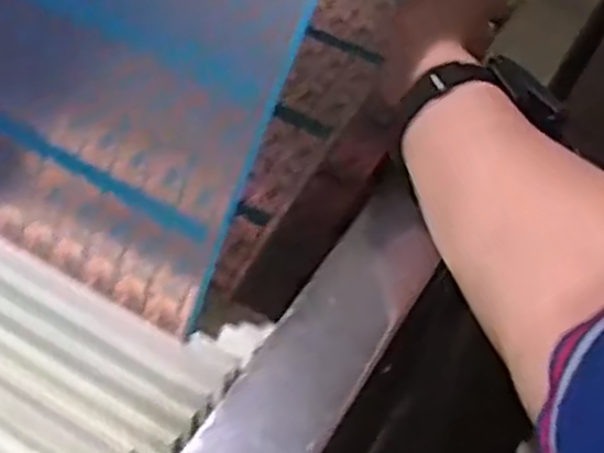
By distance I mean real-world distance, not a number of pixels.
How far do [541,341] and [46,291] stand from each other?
287mm

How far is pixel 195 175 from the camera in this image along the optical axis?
45.6 centimetres

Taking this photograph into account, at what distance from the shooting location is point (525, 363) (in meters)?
0.374

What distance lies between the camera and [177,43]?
454 mm

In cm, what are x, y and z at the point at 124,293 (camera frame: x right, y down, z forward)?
(-10.4, 3.9, 48.9)

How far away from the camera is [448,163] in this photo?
464 mm

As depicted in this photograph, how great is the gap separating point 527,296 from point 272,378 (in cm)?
15.0

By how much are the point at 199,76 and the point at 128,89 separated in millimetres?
50

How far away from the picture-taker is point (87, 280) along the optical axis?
49.6 cm

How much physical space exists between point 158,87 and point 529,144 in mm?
211

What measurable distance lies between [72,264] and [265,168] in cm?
15.5

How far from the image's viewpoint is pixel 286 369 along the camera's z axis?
457mm

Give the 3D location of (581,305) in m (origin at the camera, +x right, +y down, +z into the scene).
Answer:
(0.124, 0.035, 0.357)

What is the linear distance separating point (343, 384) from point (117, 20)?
243 millimetres

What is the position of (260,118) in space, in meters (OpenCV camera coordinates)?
(-0.023, -0.059, 0.439)

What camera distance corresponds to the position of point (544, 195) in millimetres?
404

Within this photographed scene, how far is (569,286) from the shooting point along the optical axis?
1.193 ft

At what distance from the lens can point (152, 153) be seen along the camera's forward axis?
47.0 cm
